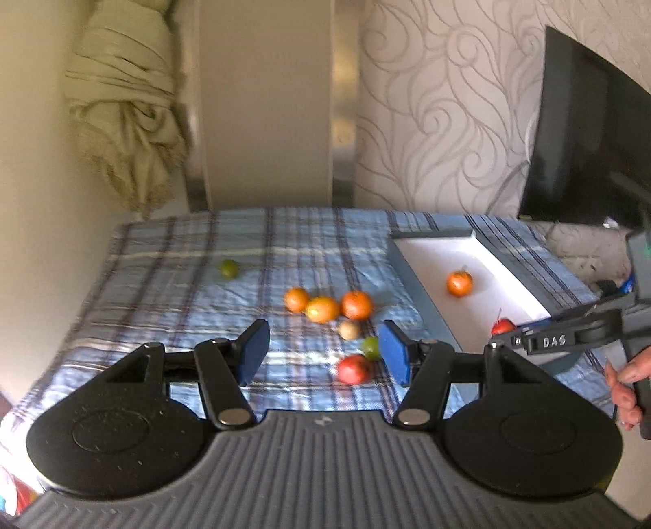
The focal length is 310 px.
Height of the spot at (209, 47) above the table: 36 centimetres.
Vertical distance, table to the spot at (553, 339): 11 centimetres.
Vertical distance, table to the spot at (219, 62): 32 centimetres.
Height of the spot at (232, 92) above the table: 25 centimetres.
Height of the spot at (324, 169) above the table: 7 centimetres.
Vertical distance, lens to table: 26 centimetres.
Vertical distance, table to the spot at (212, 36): 38 centimetres.
